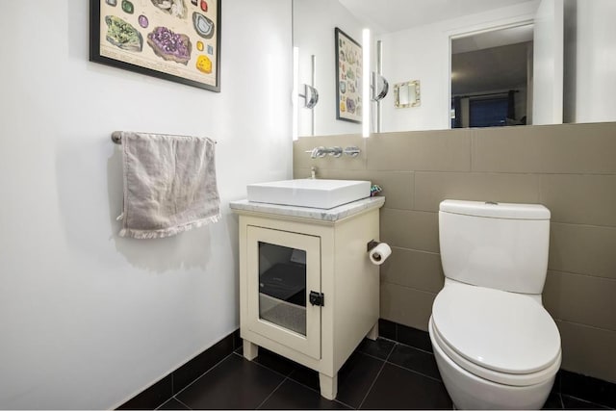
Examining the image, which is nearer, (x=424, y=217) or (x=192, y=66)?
(x=192, y=66)

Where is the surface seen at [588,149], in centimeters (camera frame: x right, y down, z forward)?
(111, -22, 126)

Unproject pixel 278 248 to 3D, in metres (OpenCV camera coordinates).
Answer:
(-0.13, 0.20, 1.45)

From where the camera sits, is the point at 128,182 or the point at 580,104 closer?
the point at 128,182

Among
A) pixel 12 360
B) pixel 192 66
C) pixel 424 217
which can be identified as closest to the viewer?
pixel 12 360

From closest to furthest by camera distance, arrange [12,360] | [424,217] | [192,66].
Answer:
[12,360], [192,66], [424,217]

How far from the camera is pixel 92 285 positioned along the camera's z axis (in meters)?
1.09

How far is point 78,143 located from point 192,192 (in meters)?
0.41

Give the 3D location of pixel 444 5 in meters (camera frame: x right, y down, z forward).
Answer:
(0.73, -1.07, 1.70)

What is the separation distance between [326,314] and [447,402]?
626 mm

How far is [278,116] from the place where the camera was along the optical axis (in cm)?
189

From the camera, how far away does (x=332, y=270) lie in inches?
50.6

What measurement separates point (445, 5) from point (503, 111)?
0.70 meters

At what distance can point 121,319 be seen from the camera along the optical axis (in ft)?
3.88

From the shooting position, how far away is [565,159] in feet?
4.27

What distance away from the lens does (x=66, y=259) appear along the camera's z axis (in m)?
1.02

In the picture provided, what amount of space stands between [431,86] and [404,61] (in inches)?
8.7

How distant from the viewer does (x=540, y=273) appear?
1.27 metres

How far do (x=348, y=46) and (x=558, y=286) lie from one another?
1656 mm

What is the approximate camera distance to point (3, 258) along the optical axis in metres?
0.89

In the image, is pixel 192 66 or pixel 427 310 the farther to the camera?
pixel 427 310

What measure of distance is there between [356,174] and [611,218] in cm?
110

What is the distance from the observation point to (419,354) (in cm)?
166
